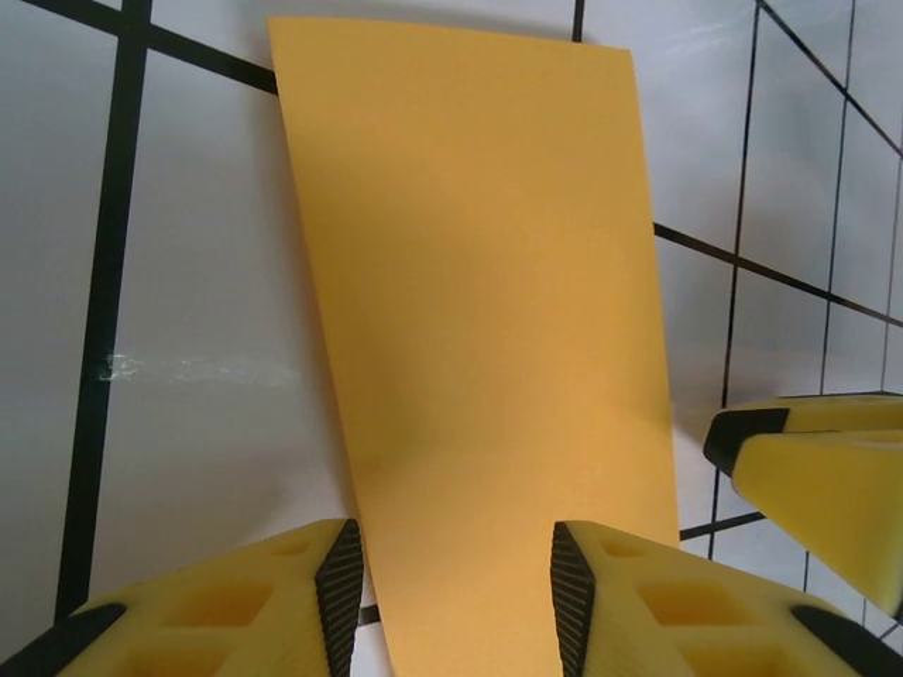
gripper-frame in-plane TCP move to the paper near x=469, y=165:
right 0.3cm, then up 5.3cm
